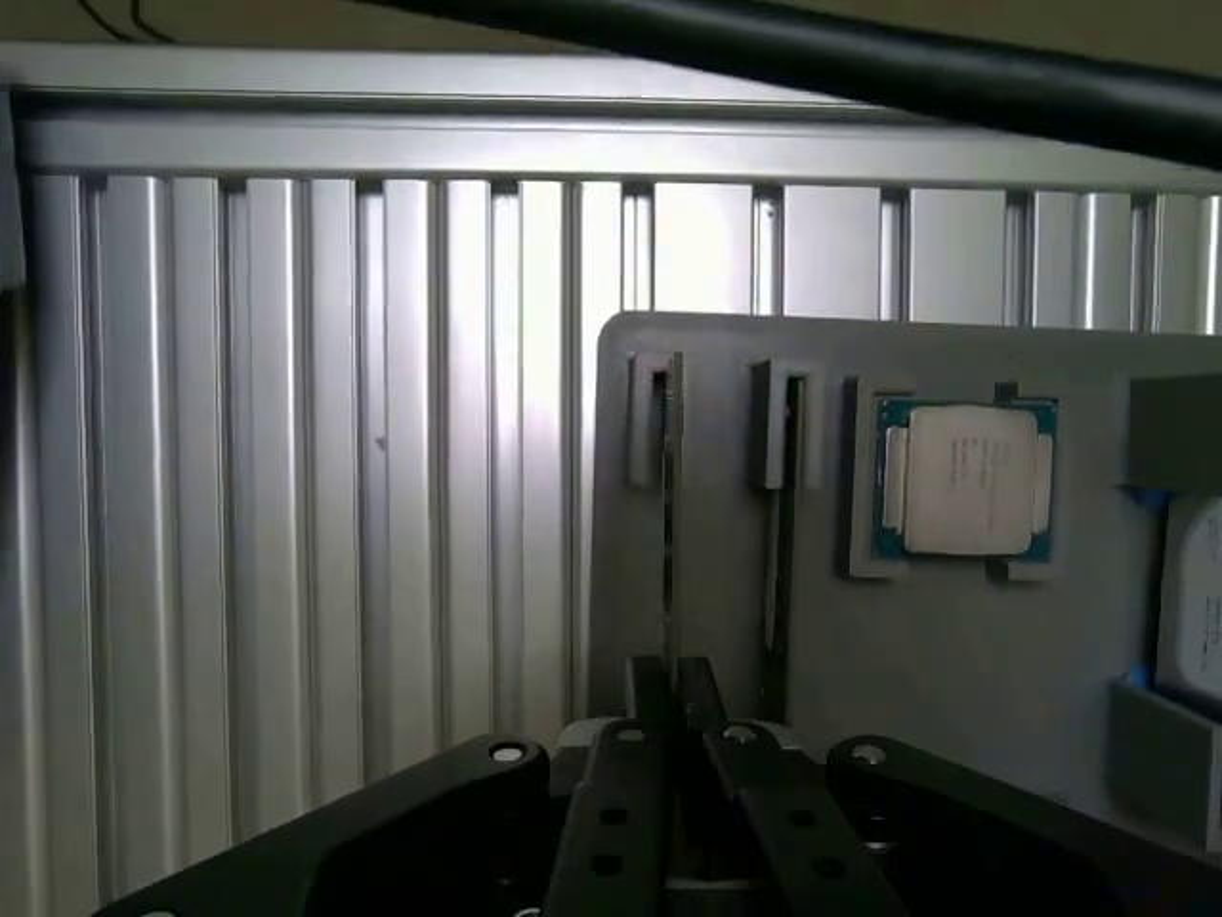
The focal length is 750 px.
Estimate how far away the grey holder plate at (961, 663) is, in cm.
23.1
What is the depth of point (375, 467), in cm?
22.8
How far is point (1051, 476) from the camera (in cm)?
21.4
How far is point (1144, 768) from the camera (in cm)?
21.5
